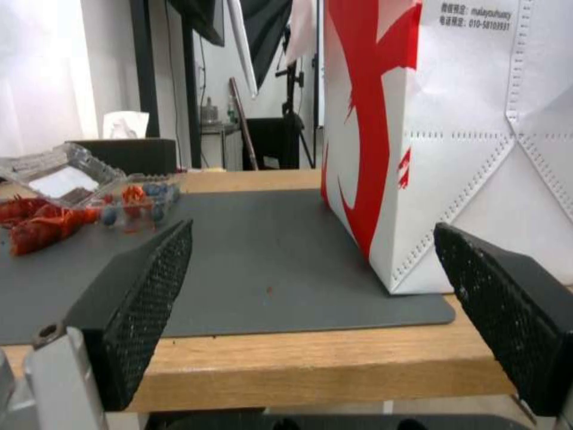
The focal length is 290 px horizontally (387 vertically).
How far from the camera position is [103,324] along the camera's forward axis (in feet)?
0.229

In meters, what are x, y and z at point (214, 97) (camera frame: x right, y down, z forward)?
(-0.657, -0.799, 2.626)

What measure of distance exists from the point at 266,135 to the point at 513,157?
2538mm

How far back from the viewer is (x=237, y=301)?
0.243 m

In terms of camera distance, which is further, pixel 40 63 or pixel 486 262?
pixel 40 63

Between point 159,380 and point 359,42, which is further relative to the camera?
point 359,42

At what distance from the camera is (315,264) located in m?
0.295

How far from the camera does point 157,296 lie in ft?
0.304

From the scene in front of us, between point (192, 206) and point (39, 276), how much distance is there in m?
0.236

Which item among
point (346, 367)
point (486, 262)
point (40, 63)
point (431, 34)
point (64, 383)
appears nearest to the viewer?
point (64, 383)

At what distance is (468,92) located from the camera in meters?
0.212

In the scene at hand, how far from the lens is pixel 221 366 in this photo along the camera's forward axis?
0.182 meters

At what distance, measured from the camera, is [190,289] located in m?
0.261

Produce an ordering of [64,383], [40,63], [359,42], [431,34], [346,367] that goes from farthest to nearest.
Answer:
[40,63]
[359,42]
[431,34]
[346,367]
[64,383]

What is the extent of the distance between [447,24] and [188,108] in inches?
52.78

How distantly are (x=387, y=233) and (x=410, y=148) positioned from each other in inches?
2.15

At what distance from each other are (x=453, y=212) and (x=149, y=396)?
0.239m

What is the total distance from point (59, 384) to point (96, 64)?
0.938 metres

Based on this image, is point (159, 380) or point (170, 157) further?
point (170, 157)

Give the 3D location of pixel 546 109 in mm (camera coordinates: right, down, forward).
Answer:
(198, -60, 220)

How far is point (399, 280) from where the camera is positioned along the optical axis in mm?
234

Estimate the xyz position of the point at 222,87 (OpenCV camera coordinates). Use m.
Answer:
(-0.581, -0.864, 2.626)

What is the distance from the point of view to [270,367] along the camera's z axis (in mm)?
180
